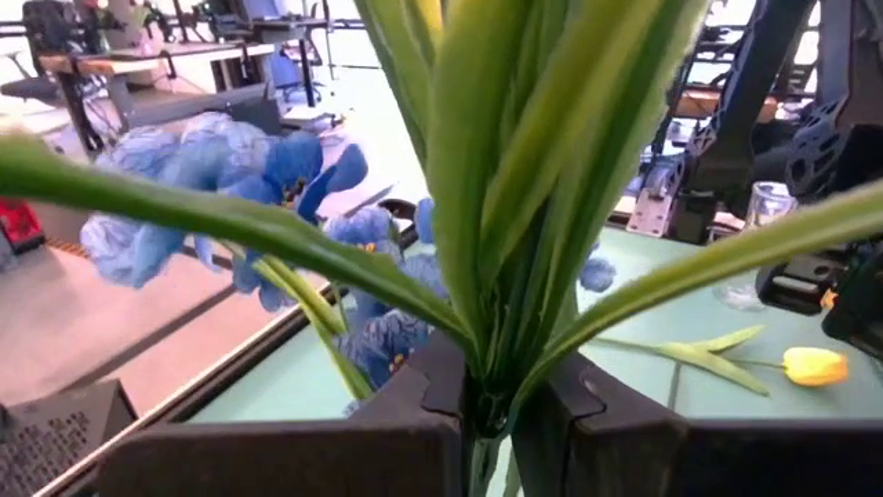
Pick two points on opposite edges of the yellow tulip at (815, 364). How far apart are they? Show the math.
Physical size: about 3.5 cm
Edges: (815, 348), (815, 385)
Size in the image = 385 - 348 = 37 px
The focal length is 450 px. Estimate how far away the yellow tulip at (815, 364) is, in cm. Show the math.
Depth = focal length * physical size / size in the image = 450 * 3.5 / 37 = 42.6 cm
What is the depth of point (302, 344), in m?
0.477
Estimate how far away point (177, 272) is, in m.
1.991
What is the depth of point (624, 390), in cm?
6.6
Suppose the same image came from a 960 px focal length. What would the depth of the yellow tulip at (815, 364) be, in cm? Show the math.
Depth = focal length * physical size / size in the image = 960 * 3.5 / 37 = 90.8 cm
